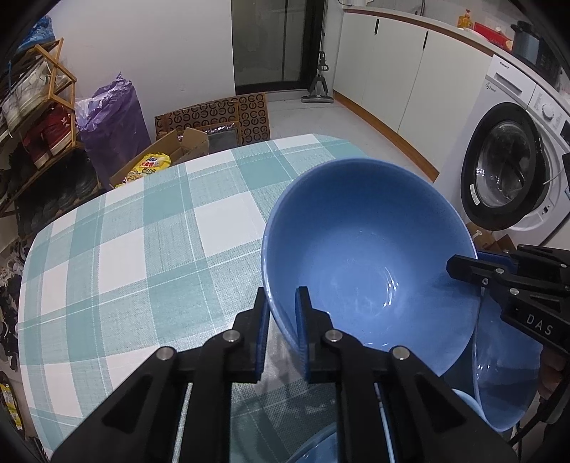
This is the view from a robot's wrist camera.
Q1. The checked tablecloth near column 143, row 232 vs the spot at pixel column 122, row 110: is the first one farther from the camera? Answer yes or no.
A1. no

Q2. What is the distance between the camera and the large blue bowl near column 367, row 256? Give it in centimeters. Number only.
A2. 20

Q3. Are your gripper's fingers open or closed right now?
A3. Open, with fingers spread apart

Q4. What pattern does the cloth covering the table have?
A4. The cloth has a checked pattern of pale blue-green and white squares.

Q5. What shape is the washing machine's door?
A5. The washing machine's door is round.

